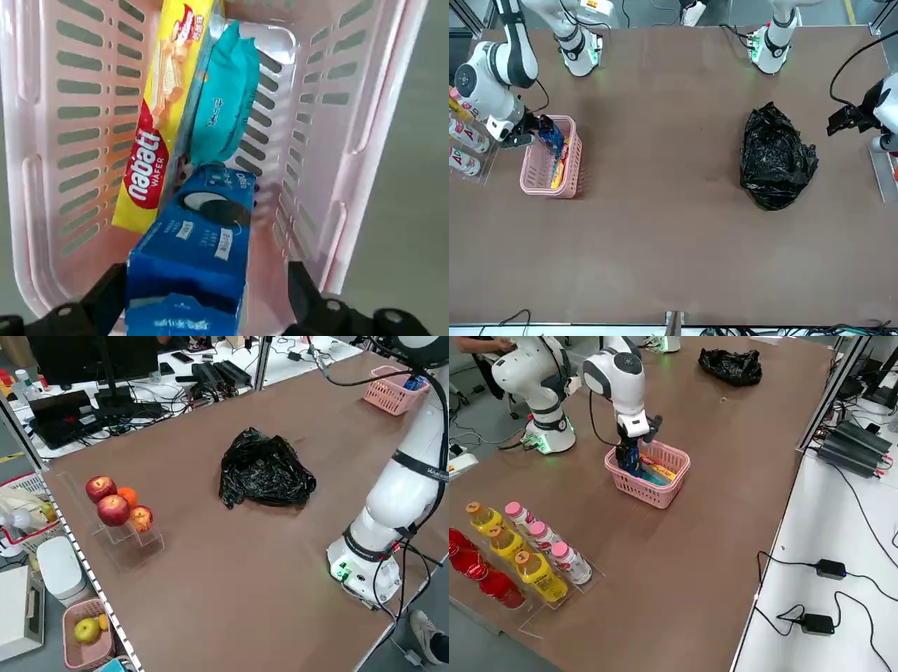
Question: how should u move the fingers to reach the yellow packet at column 164, row 119 (side, height, depth)
Use centimetres.
Answer: left by 3.6 centimeters, up by 8.5 centimeters and forward by 4.9 centimeters

Question: Where's the pale pink slotted plastic basket at column 393, row 105 relative to the claw, left or right?
Answer: right

Question: Is the upright blue cookie packet at column 193, row 256 higher or lower than the gripper's aim point in the wrist camera, and by what distance in centimetres?
Answer: up by 1.2 centimeters

Question: To aim the TCP right at the pale pink slotted plastic basket at column 393, row 105, is that up or down in the image?
Answer: up

Question: Find the distance between the upright blue cookie packet at column 193, row 256 and the camera. Use centimetres.
Answer: about 13.7 centimeters

Question: How far should you strafe to line up with the upright blue cookie packet at column 193, row 256 in centimetres?
Answer: left by 0.8 centimeters

